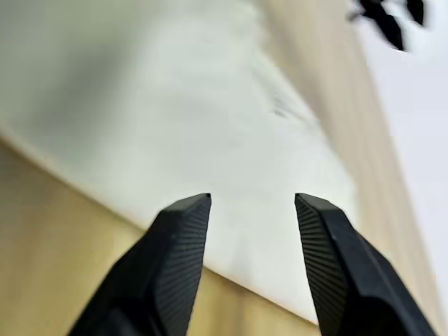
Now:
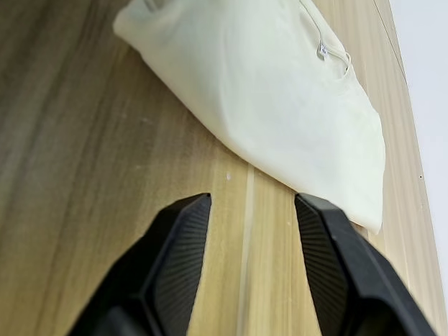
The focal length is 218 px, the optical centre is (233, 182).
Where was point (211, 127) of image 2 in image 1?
moved
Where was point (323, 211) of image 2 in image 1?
on the gripper
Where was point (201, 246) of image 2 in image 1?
on the gripper
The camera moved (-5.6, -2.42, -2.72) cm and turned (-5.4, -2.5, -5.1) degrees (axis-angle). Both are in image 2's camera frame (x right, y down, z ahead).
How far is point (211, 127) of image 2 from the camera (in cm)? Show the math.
Match in image 1: it moved, so can't triangulate
Estimated depth: about 12.8 cm
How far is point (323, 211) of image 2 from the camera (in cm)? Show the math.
Match in image 1: it moves with the camera, so can't triangulate
Estimated depth: about 7.2 cm
